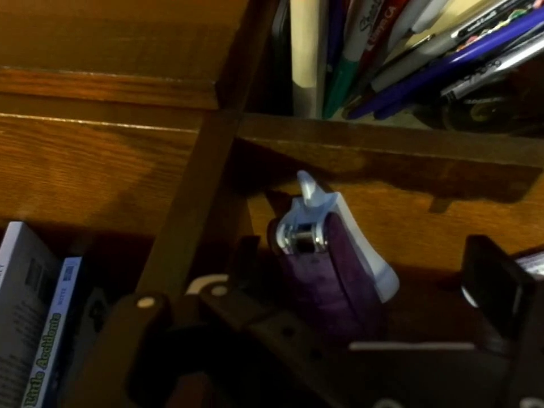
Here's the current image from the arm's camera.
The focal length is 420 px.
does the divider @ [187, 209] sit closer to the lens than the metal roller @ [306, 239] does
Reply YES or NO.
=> YES
